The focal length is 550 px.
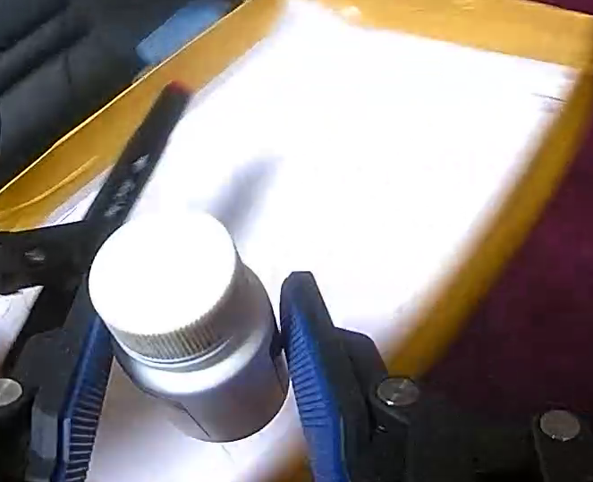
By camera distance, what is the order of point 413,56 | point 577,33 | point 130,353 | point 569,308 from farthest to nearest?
1. point 413,56
2. point 577,33
3. point 569,308
4. point 130,353

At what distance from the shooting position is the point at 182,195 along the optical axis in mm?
272

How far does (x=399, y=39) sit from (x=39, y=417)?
0.302m

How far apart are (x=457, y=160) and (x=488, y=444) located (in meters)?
0.189

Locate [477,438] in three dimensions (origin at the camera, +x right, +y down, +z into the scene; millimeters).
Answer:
(29, 31, 79)

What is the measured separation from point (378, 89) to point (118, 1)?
3.109 ft

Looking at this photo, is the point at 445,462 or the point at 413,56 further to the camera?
the point at 413,56

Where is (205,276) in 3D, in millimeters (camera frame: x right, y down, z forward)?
(-16, 7, 99)

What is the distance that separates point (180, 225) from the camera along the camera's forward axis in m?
0.106

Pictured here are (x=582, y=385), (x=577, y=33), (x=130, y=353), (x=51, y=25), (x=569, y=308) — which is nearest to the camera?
(x=130, y=353)

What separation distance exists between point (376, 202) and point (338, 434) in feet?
0.563

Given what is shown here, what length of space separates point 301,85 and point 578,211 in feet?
0.557

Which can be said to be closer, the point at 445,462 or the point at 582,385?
the point at 445,462

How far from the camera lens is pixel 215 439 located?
132 mm

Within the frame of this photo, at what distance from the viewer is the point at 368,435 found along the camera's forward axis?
3.21 inches

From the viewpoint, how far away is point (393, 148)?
263 mm

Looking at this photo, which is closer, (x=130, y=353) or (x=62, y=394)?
(x=62, y=394)

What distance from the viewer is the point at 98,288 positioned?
3.90 inches

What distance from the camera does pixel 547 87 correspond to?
26.5cm

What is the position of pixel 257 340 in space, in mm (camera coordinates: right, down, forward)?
(-7, 20, 109)

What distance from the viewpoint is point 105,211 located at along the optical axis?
18.4 centimetres

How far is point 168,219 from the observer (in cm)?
10.7

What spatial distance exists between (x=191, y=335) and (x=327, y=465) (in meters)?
0.034
